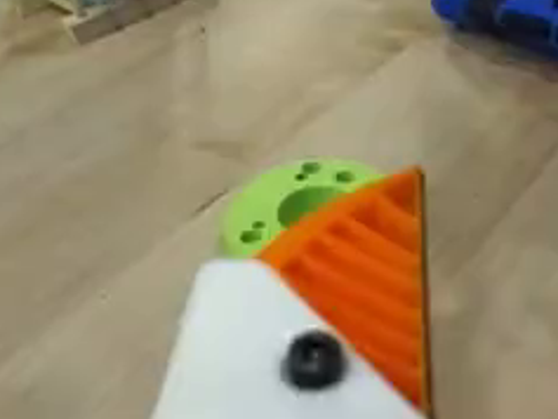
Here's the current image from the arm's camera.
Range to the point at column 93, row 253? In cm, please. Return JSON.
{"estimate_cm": 44.3}
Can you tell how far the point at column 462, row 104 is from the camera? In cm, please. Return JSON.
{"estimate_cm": 51.3}
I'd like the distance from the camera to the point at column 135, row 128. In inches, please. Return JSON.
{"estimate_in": 20.7}
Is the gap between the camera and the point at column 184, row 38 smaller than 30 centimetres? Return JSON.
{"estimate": false}
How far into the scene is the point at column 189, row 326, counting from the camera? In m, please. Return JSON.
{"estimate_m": 0.145}
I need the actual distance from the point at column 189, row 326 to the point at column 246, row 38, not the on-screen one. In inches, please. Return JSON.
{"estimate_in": 18.7}
